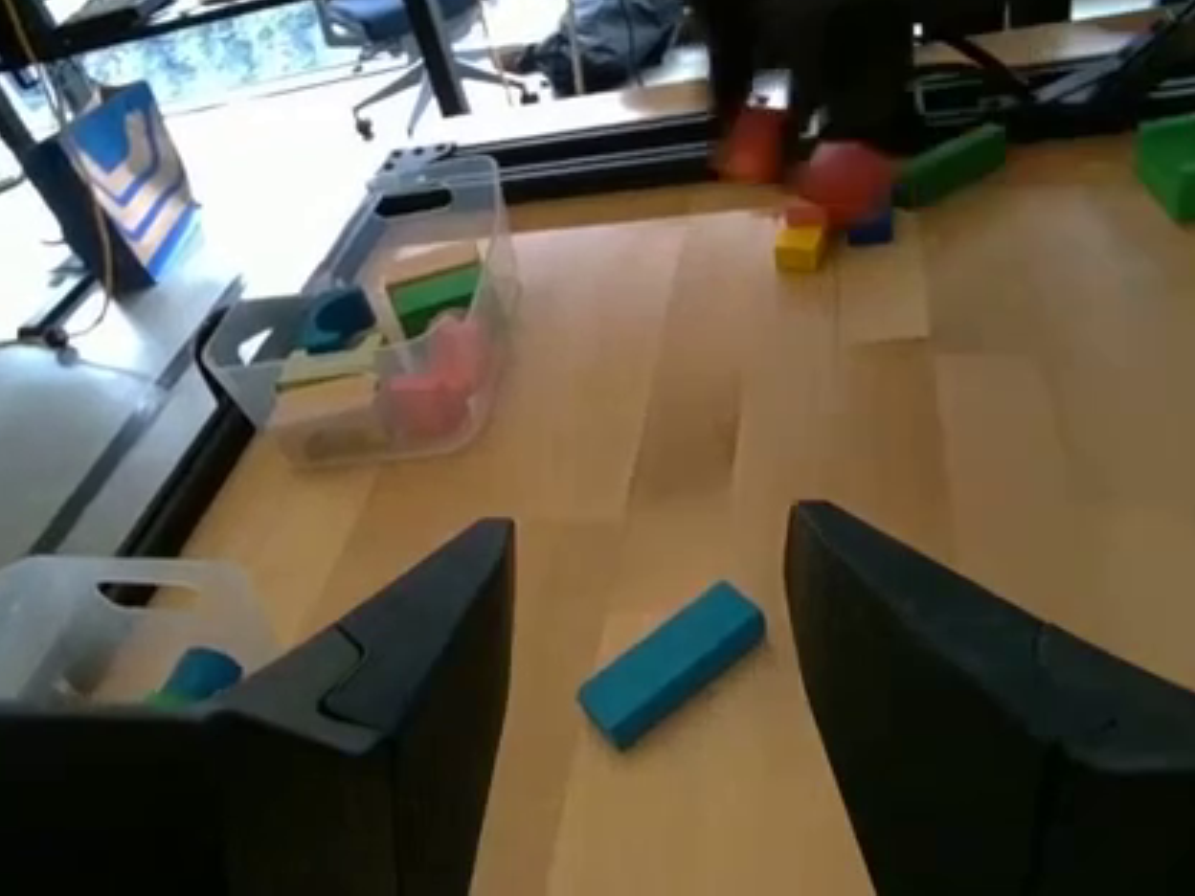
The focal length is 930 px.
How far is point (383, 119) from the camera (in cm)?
329.5
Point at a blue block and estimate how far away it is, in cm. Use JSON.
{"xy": [667, 659], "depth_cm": 35.4}
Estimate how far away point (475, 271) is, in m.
0.567
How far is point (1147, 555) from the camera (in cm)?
34.9
